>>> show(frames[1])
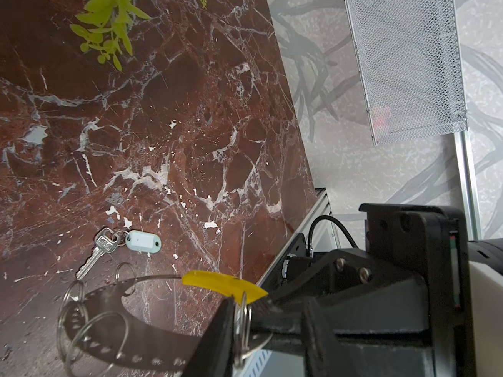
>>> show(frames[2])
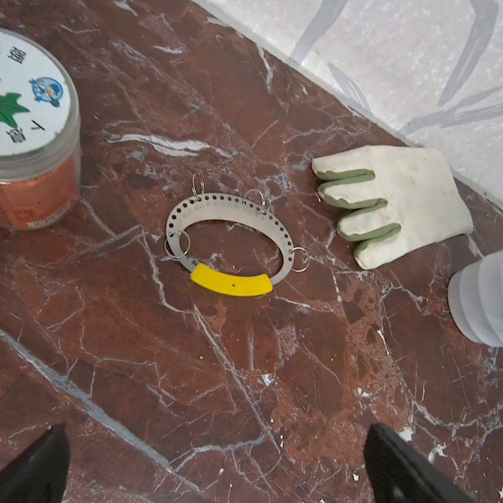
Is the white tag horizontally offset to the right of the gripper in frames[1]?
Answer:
No.
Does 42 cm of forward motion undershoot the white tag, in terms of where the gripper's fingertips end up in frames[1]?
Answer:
No.
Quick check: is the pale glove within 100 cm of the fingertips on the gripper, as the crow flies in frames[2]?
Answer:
Yes.
